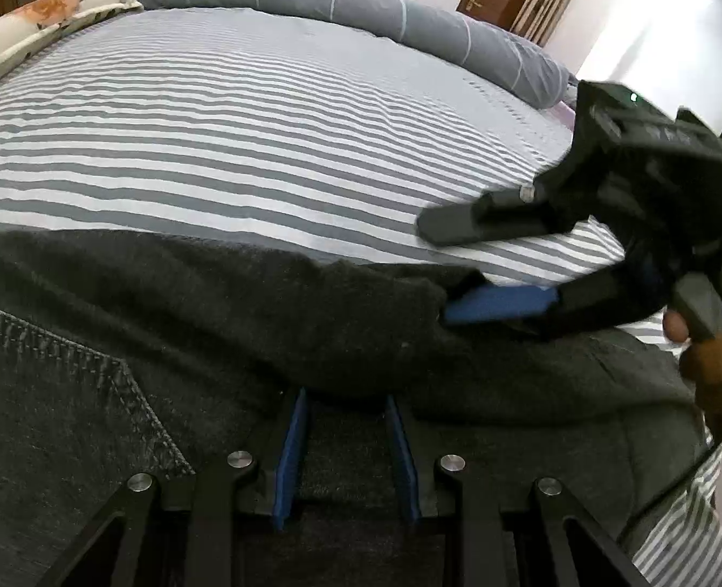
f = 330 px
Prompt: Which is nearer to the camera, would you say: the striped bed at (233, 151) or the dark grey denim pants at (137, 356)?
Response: The dark grey denim pants is nearer.

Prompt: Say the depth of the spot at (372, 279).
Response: The camera is 14.1 centimeters from the spot at (372, 279).

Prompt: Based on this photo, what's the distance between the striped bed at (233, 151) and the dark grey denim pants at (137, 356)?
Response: Just about 13.7 centimeters.

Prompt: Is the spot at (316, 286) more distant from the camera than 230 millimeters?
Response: Nope

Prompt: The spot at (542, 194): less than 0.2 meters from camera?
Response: Yep

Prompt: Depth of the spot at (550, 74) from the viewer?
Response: Roughly 80.5 centimeters from the viewpoint.

